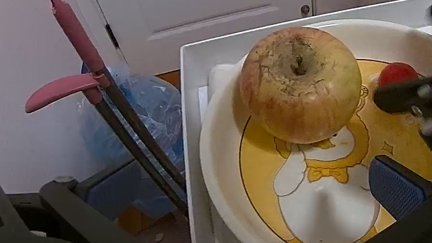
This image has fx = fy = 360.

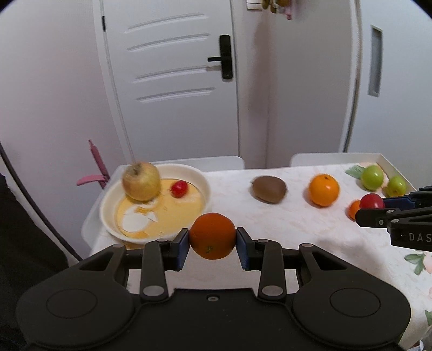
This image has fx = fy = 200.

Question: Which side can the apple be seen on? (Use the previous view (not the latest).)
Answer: right

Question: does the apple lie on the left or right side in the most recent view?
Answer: right

